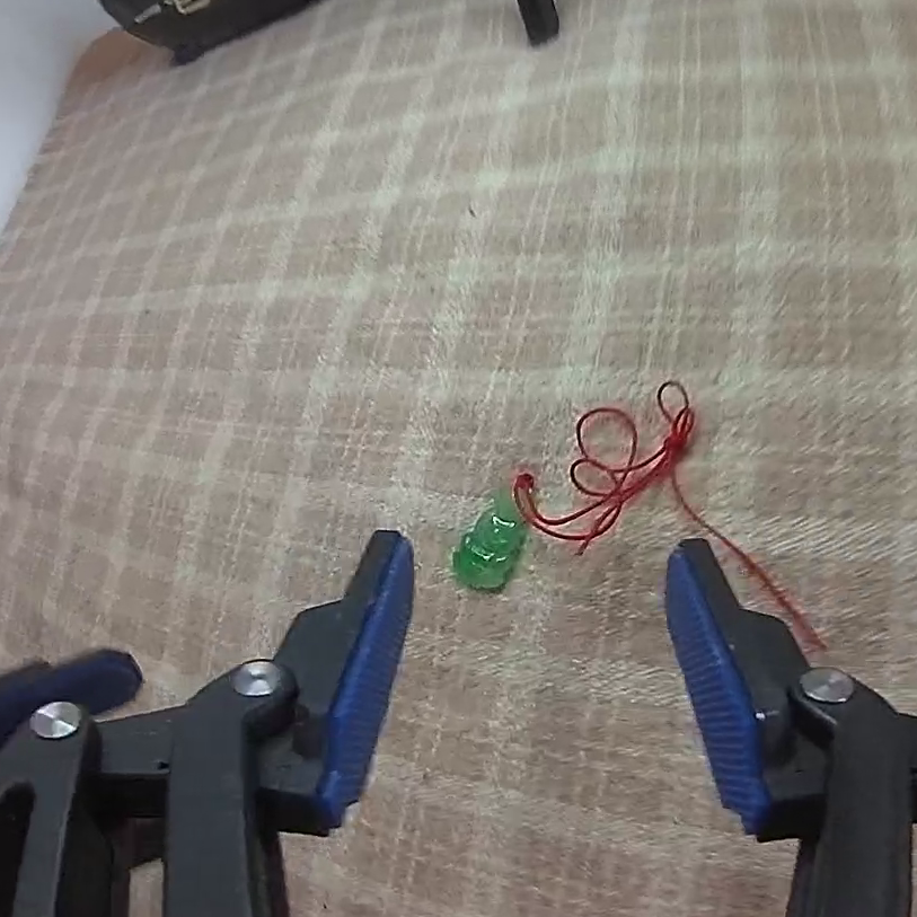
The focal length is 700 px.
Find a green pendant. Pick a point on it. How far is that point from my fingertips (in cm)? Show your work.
Where the fingertips would meet: at (534, 557), depth ~ 12.9 cm
Green pendant: at (490, 548), depth ~ 18.6 cm
Ahead = object depth - fingertip depth = 18.6 - 12.9 = 5.7 cm
Right of the fingertips ~ -1.2 cm
Down from the fingertips ~ 1.4 cm
Straight-line distance = sqrt(ahead**2 + right**2 + down**2) = sqrt(5.7**2 + (-1.2)**2 + 1.4**2) = 6.0 cm
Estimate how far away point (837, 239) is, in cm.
18.4
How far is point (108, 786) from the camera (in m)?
0.060
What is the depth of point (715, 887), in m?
0.127
